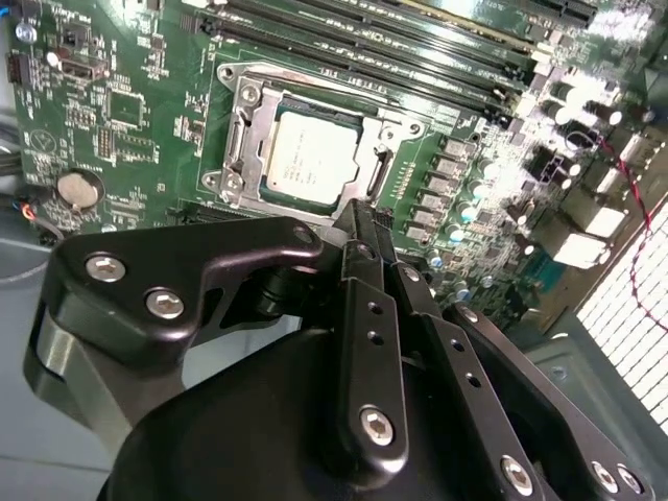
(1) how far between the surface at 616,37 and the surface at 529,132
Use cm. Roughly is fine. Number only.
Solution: 5
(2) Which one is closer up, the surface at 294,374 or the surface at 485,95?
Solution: surface at 294,374
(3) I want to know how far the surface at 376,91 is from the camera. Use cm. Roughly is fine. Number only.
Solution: 20
